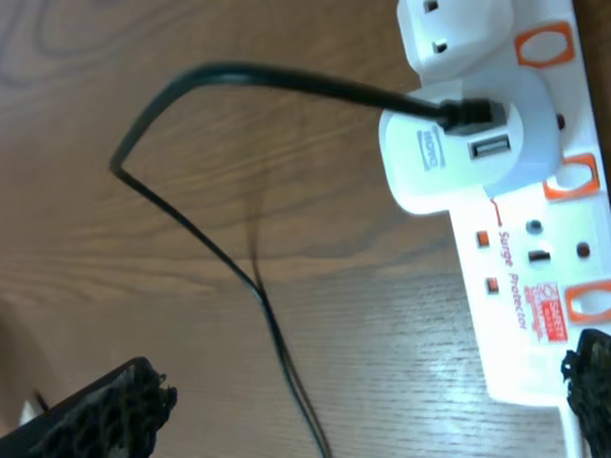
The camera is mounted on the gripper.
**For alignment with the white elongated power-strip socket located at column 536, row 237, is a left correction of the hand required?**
No.

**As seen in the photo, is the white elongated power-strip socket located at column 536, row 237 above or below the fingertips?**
Above.

